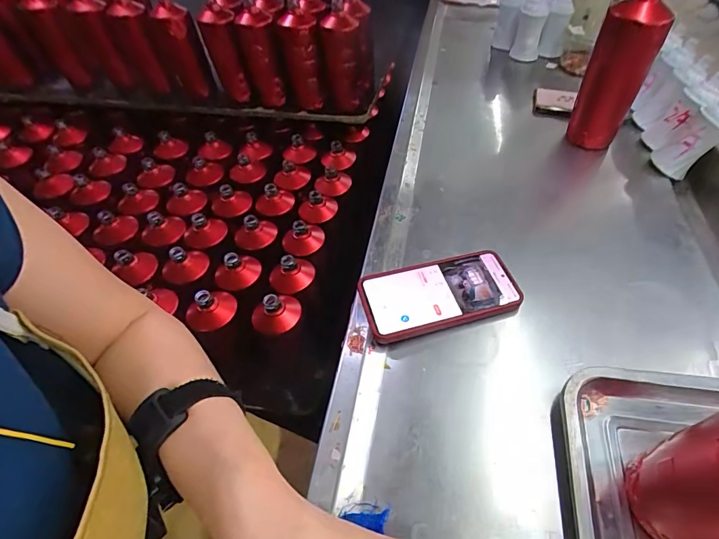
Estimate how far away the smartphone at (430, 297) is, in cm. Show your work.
Opposite edges: (365, 314), (511, 275)
Actual span across the line of sight ≈ 16.3 cm
Span in the image = √((511 - 365)² + (314 - 275)²) = 151 px
Focal length ≈ 390 px
Distance from the camera = focal length · actual span / span in the image = 390 · 16.3 / 151 = 42.1 cm
